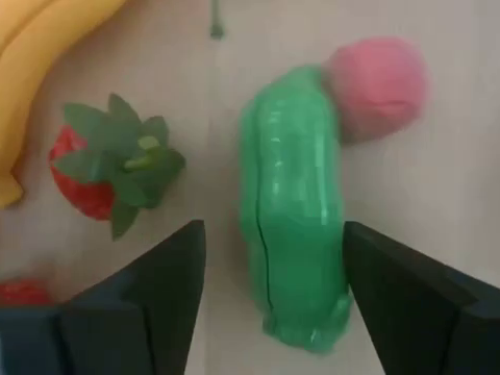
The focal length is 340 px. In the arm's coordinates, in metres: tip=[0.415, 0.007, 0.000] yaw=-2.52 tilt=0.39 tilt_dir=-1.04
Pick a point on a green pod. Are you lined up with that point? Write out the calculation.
Green pod: pixel (292, 219)
Spot straight below the gripper: (268, 244)
Error right in the picture ≈ 0.005 m
Error up in the picture ≈ 0.009 m
Picture right, in the arm's axes = (cos(yaw), sin(yaw)) = (cos(-2.52), sin(-2.52)) = (-0.813, -0.582)
Picture up, in the arm's axes = (-sin(yaw), cos(yaw)) = (0.582, -0.813)
Move = error right × picture right + error up × picture up = 0.005 × (-0.813, -0.582) + 0.009 × (0.582, -0.813) = (0.001, -0.010) m
New position = tip + move = (0.415, 0.007) + (0.001, -0.010) = (0.416, -0.003) m
Distance to move = √(0.001² + (-0.010)²) = 0.010 m
Lined up (within 0.02 m)? 0.010 < 0.02, so yes
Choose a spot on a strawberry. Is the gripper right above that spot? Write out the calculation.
Strawberry: pixel (116, 166)
Spot straight below the gripper: (268, 244)
Error right in the picture ≈ -0.044 m
Error up in the picture ≈ 0.023 m
Picture right, in the arm's axes = (cos(yaw), sin(yaw)) = (cos(-2.52), sin(-2.52)) = (-0.813, -0.582)
Picture up, in the arm's axes = (-sin(yaw), cos(yaw)) = (0.582, -0.813)
Move = error right × picture right + error up × picture up = -0.044 × (-0.813, -0.582) + 0.023 × (0.582, -0.813) = (0.049, 0.007) m
New position = tip + move = (0.415, 0.007) + (0.049, 0.007) = (0.464, 0.014) m
Distance to move = √(0.049² + 0.007²) = 0.049 m
Lined up (within 0.02 m)? 0.049 ≥ 0.02, so no
